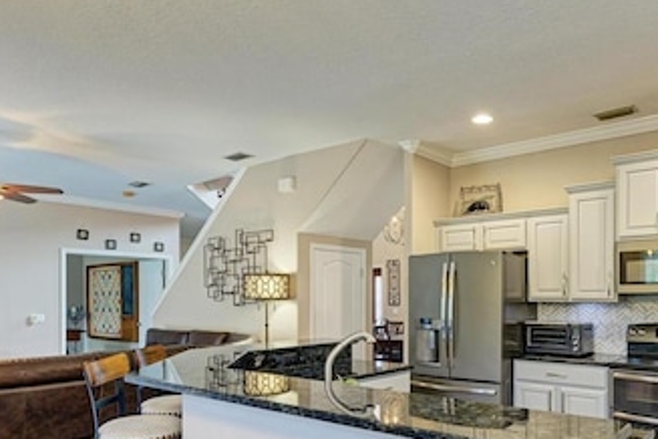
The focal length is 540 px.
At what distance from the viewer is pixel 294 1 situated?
2.74 m

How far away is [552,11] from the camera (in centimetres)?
269

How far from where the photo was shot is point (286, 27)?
2.99 meters

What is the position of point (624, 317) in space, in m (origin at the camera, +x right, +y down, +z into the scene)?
(2.35, 0.78, 4.03)

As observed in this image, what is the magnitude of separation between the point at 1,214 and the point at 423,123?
568 cm

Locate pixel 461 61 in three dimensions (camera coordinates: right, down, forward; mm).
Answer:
(801, -912, 3291)

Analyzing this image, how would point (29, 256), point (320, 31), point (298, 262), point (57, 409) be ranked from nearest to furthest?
point (320, 31), point (57, 409), point (298, 262), point (29, 256)

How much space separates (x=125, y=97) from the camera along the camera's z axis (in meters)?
4.13

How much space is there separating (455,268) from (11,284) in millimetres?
5885

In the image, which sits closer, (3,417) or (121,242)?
(3,417)

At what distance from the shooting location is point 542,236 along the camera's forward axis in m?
4.29

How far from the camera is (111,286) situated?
10040 mm

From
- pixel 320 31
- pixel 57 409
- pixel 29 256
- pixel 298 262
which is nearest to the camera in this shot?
pixel 320 31

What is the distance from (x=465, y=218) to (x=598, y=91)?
1.54 m

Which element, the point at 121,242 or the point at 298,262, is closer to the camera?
the point at 298,262

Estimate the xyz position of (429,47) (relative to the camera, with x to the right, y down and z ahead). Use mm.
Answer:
(578, -937, 3135)

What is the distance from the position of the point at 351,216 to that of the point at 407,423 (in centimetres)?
444

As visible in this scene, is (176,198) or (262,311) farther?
(176,198)

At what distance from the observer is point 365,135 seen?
4.85 meters

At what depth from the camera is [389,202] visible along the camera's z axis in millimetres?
5757

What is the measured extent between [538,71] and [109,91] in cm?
284

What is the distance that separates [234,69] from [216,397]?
7.06ft

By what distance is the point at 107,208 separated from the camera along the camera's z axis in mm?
8366
